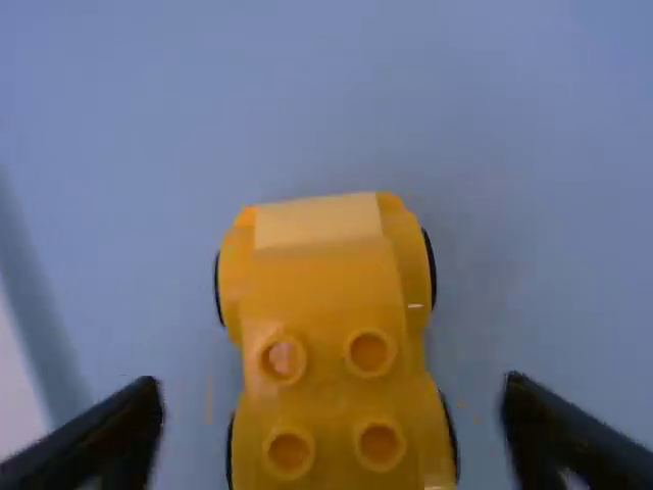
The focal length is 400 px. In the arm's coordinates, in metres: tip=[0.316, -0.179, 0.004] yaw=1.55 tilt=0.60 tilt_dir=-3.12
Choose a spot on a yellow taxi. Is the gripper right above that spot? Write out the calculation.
Yellow taxi: pixel (320, 297)
Where the gripper would land: (330, 396)
Offset right in the picture ≈ -0.001 m
Offset up in the picture ≈ 0.023 m
Picture right, in the arm's axes = (cos(yaw), sin(yaw)) = (cos(1.55), sin(1.55)) = (0.021, 1.000)
Picture up, in the arm's axes = (-sin(yaw), cos(yaw)) = (-1.000, 0.021)
Move = offset right * picture right + offset up * picture up = -0.001 * (0.021, 1.000) + 0.023 * (-1.000, 0.021) = (-0.023, -0.001) m
Target = tip + move = (0.316, -0.179) + (-0.023, -0.001) = (0.293, -0.180) m
Distance to move = sqrt((-0.023)^2 + (-0.001)^2) = 0.023 m
Lined up (within 0.02 m)? 0.023 >= 0.02, so no
